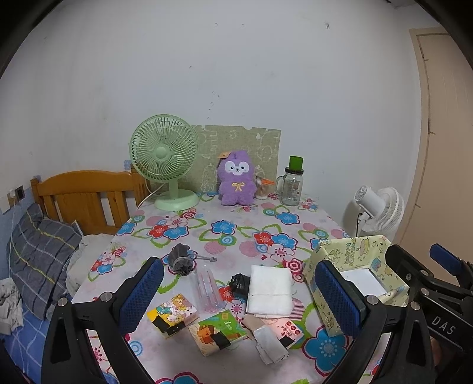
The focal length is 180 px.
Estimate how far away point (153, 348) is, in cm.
18.9
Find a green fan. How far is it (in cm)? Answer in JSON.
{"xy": [165, 165], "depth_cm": 50.4}
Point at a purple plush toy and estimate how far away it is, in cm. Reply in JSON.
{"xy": [236, 182], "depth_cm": 65.2}
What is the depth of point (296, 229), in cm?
53.4
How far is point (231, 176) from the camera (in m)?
0.66
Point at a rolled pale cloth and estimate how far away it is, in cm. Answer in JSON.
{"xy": [270, 344], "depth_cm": 20.4}
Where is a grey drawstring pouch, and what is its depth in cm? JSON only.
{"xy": [181, 260], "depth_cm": 33.5}
